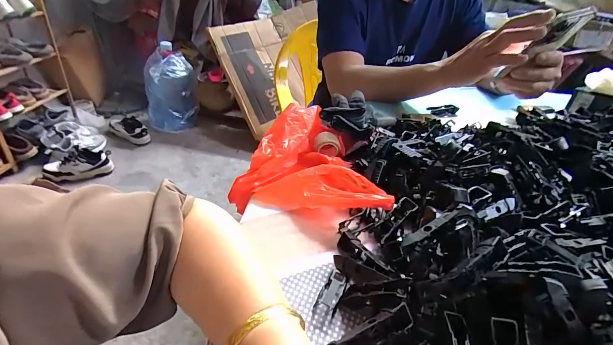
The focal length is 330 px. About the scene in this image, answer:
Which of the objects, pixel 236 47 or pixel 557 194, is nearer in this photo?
pixel 557 194

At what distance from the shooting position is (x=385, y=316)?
245 millimetres

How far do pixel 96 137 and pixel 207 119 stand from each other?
69.1 cm

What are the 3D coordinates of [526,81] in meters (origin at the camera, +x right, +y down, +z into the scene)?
(0.385, -0.159, 0.580)

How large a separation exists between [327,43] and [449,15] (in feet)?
1.109

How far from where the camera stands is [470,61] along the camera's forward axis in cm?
56.9

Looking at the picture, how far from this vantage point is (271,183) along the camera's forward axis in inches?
15.89

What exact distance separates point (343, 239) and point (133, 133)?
6.725 ft

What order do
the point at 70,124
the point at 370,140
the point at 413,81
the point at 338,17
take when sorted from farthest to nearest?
the point at 70,124
the point at 338,17
the point at 413,81
the point at 370,140

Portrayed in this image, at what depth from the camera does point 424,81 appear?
63.5 cm

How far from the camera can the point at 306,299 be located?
294 millimetres

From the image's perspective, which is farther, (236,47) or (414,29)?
(236,47)

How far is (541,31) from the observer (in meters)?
0.480

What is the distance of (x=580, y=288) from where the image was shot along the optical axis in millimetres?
241

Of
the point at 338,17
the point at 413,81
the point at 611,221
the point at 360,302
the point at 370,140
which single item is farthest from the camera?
the point at 338,17

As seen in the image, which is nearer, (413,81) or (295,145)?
(295,145)

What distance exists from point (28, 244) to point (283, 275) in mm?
194

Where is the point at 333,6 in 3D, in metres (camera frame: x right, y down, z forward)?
(0.068, -0.422, 0.841)

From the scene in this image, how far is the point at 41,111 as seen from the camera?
2033 mm

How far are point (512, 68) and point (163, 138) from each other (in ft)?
6.721

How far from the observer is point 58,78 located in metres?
2.145

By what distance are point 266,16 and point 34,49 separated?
4.831 ft

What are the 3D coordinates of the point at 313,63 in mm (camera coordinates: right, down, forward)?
(33, -486, 1483)
